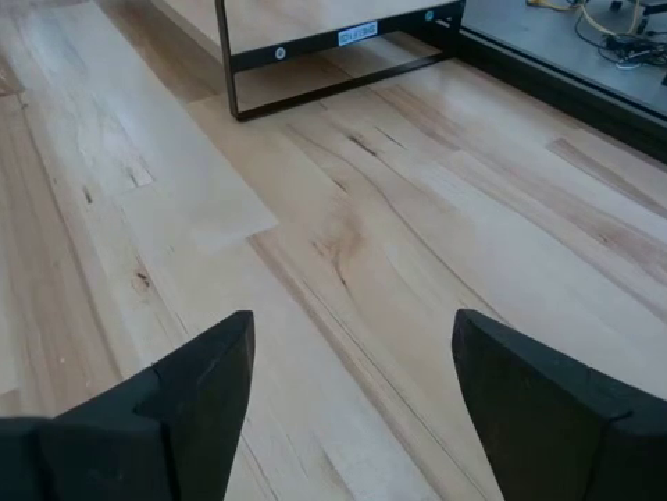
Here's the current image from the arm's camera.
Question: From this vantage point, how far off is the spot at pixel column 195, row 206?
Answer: 24.6 centimetres

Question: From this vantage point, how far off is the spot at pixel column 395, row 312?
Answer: 20.0 centimetres

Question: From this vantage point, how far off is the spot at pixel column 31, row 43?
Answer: 39.3 centimetres

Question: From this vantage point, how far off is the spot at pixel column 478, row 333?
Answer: 9.2 centimetres

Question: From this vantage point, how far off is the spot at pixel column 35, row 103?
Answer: 31.9 centimetres

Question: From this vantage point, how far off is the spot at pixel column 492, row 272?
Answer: 21.9 centimetres

